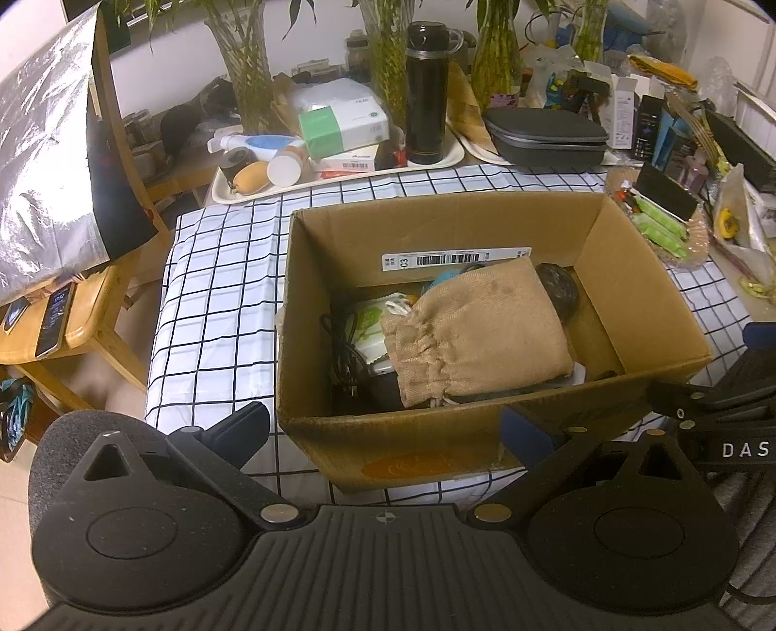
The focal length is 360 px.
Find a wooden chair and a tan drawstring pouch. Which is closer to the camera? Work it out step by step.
Wooden chair: at (82, 320), depth ≈ 44.7 cm
Tan drawstring pouch: at (478, 330), depth ≈ 23.8 cm
Depths: 23.8 < 44.7
Answer: tan drawstring pouch
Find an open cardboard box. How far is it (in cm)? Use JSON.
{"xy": [436, 227], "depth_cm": 26.7}
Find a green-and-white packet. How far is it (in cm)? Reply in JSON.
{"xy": [370, 325], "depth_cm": 27.4}
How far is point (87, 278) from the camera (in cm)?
50.4
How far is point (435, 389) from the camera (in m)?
0.214
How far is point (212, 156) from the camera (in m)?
0.788
